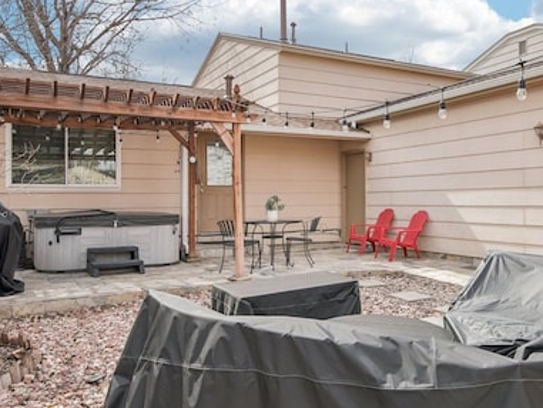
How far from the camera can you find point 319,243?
10.9 meters

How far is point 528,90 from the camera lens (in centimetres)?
676

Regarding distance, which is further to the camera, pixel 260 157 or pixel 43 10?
pixel 43 10

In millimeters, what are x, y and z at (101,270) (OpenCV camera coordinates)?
(-2360, 918, 7965)

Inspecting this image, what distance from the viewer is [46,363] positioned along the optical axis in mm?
4370

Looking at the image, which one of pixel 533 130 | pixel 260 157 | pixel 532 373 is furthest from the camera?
pixel 260 157

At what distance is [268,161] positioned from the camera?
10434 mm

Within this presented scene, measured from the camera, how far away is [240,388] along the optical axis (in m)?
1.75

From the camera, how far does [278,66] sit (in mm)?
10652

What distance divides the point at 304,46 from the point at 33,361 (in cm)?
826

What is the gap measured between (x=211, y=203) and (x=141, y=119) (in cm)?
262

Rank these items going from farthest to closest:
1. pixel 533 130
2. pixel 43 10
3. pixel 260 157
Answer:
pixel 43 10
pixel 260 157
pixel 533 130

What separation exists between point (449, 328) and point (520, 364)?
1.44 meters

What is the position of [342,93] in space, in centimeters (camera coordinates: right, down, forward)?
(154, -238, 1118)

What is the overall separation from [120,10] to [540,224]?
11583 millimetres

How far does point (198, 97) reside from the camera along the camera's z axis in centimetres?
690

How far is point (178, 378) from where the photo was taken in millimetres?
1901

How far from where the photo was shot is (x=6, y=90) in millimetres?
6122

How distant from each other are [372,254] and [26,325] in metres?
6.04

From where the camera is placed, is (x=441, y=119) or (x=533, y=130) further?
(x=441, y=119)

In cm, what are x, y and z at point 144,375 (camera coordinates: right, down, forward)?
(-45, 61, 204)

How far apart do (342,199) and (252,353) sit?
971 centimetres

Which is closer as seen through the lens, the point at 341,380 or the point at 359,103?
the point at 341,380
